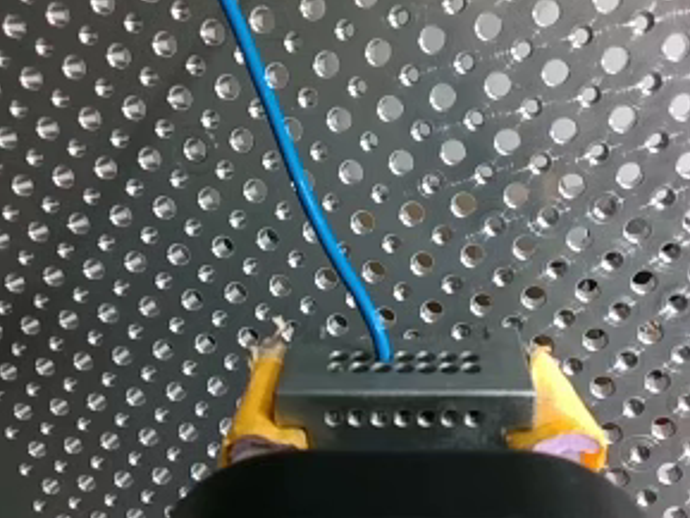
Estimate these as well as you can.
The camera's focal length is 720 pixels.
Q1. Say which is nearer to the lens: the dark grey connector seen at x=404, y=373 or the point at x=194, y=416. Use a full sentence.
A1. Depth-wise, of the dark grey connector seen at x=404, y=373 and the point at x=194, y=416, the nearer is the dark grey connector seen at x=404, y=373.

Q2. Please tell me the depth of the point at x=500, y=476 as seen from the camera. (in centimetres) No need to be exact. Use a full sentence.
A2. In this image, the depth of the point at x=500, y=476 is roughly 8 centimetres.

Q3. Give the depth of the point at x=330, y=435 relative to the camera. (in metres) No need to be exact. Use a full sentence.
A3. From the viewpoint of this photo, the point at x=330, y=435 is 0.11 metres away.

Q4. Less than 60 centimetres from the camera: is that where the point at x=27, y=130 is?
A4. Yes.

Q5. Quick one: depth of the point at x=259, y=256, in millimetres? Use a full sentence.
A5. The range from the camera to the point at x=259, y=256 is 295 millimetres.

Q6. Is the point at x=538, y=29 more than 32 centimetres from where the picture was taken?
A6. No.

